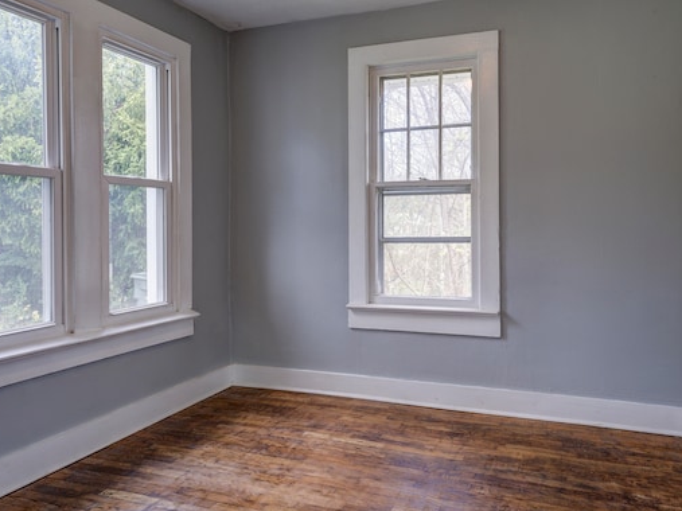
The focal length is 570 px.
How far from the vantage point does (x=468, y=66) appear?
3618 mm

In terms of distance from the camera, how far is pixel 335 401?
3.82m

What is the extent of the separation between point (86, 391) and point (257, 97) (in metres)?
2.32

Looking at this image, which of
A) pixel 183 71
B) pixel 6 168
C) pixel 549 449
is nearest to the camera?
pixel 6 168

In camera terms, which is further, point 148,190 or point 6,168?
point 148,190

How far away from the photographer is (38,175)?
2.62 m

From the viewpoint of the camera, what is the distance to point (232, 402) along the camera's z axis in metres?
3.78

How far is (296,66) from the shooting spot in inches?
157

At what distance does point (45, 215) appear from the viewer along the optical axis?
270cm

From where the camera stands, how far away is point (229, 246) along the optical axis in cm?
421

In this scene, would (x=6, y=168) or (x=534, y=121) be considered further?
(x=534, y=121)

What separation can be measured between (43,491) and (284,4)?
306cm

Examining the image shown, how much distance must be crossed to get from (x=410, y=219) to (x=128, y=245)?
1784 millimetres

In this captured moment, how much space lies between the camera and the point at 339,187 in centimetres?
390

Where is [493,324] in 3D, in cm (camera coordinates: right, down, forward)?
(94, 43, 356)

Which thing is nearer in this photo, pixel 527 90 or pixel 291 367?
pixel 527 90

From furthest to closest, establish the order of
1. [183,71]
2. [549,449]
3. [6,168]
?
[183,71] > [549,449] > [6,168]

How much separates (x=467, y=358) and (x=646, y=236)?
1.26m

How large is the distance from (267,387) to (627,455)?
231 cm

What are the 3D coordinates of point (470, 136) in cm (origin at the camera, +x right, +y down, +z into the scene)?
(82, -76, 361)

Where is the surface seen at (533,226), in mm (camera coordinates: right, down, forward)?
(1165, -176, 3477)

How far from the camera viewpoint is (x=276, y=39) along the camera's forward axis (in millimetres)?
4027

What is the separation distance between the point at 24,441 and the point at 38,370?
32 centimetres
